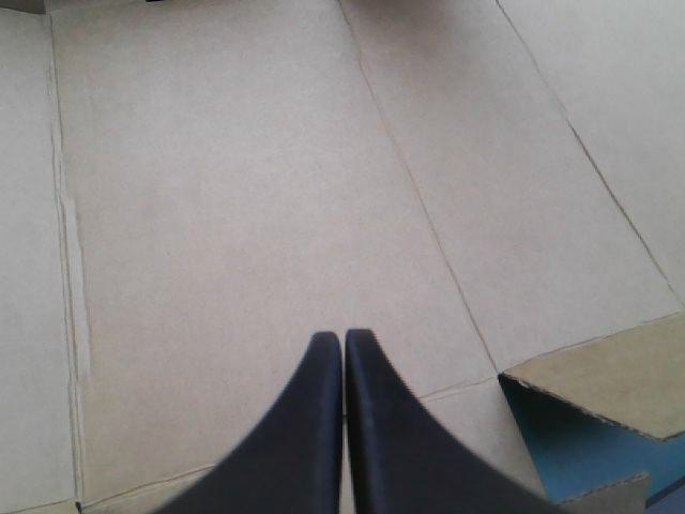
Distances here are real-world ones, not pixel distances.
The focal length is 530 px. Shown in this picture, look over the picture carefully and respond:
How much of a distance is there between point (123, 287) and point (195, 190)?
6.0cm

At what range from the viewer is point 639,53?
0.340 meters

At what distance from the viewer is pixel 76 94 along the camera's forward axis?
0.972 feet

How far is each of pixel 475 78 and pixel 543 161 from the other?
0.217 feet

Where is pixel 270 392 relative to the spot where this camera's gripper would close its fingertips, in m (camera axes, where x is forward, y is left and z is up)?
(0.114, 0.031, -0.040)

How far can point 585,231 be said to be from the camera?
11.04 inches

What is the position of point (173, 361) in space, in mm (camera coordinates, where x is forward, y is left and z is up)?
(237, 73, -58)

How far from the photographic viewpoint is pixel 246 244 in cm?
26.4

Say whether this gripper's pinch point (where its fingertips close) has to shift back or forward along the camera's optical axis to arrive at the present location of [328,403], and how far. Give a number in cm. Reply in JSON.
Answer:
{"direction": "back", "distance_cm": 3.4}

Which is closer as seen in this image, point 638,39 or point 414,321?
point 414,321

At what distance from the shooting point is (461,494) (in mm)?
60

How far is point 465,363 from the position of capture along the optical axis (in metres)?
0.245

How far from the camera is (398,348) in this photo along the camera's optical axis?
0.808 ft

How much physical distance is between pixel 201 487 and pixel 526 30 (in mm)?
349

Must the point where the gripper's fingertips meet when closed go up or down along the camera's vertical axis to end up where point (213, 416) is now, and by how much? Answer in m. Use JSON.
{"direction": "down", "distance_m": 0.048}

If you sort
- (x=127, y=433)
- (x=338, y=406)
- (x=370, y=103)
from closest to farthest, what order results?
1. (x=338, y=406)
2. (x=127, y=433)
3. (x=370, y=103)

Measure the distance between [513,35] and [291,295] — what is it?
0.222m

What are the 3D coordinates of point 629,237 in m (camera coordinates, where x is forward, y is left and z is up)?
(0.280, -0.153, -0.003)

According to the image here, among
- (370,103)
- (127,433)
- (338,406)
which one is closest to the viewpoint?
(338,406)

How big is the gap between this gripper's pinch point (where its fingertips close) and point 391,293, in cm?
14.0

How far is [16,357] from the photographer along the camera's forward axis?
0.232m

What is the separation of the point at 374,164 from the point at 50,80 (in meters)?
0.187

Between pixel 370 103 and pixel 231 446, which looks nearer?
pixel 231 446

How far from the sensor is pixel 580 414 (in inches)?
9.43

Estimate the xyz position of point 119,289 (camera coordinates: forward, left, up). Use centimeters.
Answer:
(25.0, 10.2, -2.8)

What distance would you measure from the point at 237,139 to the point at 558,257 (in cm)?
18.1
